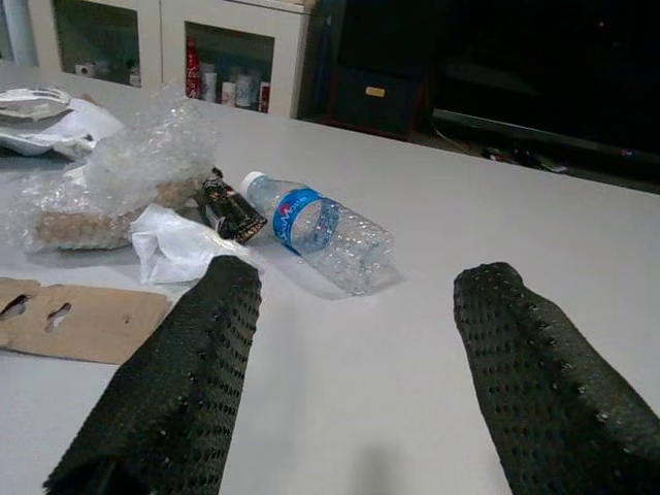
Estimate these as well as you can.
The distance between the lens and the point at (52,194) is 27 cm.
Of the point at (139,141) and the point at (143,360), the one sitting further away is the point at (139,141).
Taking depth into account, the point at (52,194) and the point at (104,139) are 5 cm apart.
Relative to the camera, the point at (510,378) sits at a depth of 8 cm.
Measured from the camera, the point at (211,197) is 33 cm away.
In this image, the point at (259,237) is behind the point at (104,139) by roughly 10 cm.
